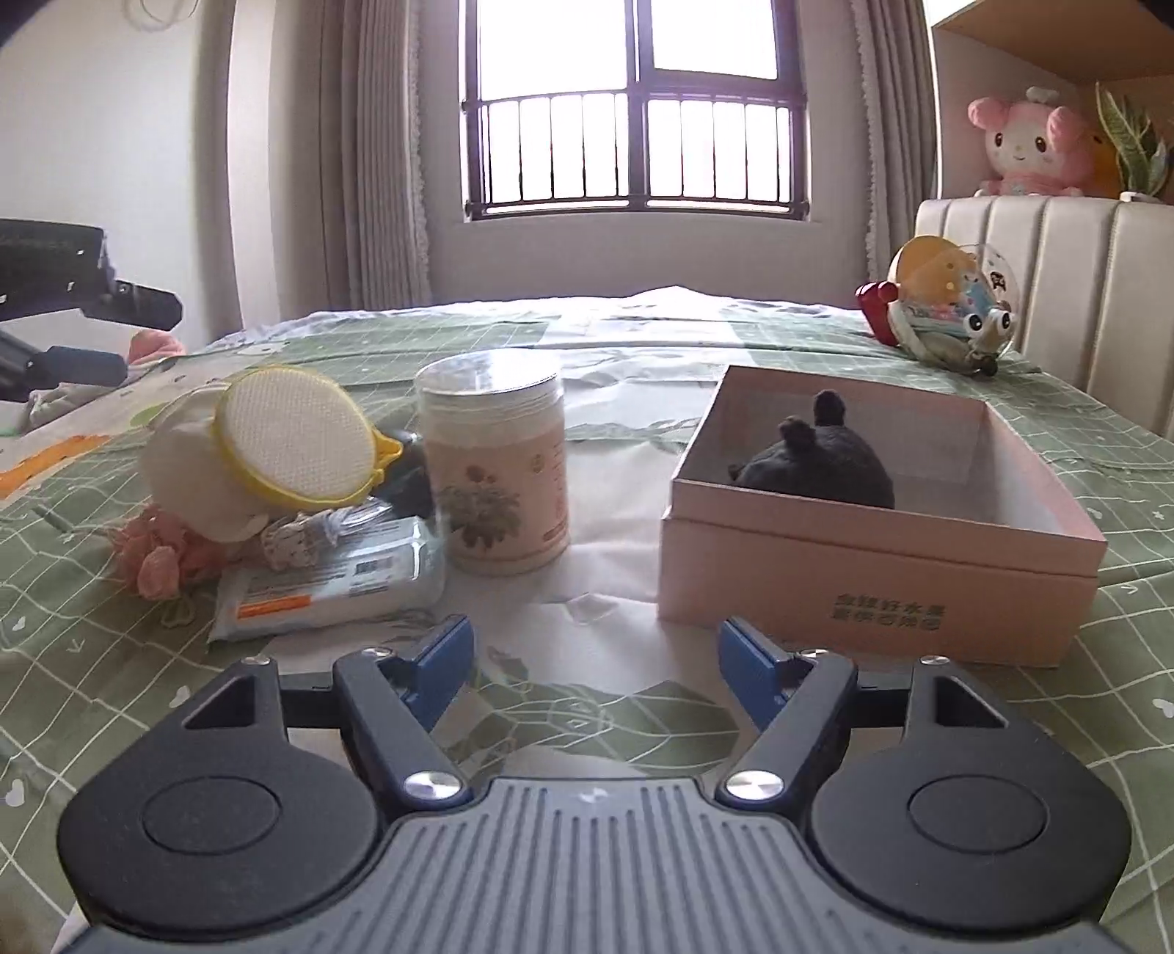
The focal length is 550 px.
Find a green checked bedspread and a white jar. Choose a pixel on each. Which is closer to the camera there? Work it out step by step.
Green checked bedspread: at (580, 684), depth ≈ 20.2 cm
White jar: at (491, 409), depth ≈ 23.8 cm
Depths: 20.2 < 23.8
Closer: green checked bedspread
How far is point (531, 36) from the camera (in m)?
1.68
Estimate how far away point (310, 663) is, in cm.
20.8
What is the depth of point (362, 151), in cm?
177.6
